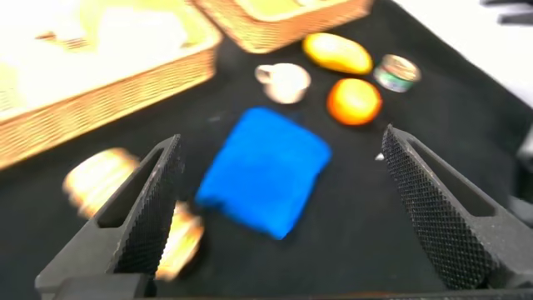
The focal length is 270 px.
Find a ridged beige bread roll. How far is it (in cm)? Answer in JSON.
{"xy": [92, 183], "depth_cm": 25.7}
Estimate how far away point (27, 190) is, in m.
0.27
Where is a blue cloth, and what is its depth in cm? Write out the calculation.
Position in the image: (272, 157)
Edges: (221, 150), (308, 196)
Apparent span = √((308 - 221)² + (196 - 150)²) = 98 px
True span ≈ 11.8 cm
Distance = focal length × true span / apparent span = 270 × 11.8 / 98 = 32.5 cm
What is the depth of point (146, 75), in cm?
31.8
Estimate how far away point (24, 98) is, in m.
0.31
